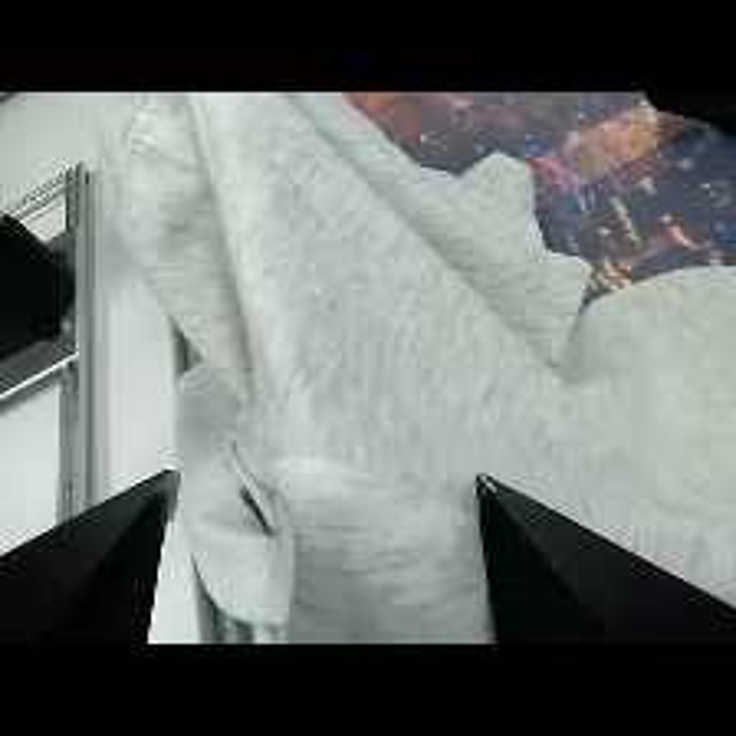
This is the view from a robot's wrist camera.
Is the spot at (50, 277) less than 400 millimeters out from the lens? No
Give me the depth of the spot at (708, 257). ~418 millimeters
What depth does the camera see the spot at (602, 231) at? ~460 millimeters
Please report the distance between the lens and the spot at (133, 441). ~581 millimeters
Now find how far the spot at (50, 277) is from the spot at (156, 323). ~115 millimeters
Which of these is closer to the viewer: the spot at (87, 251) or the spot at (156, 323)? The spot at (156, 323)
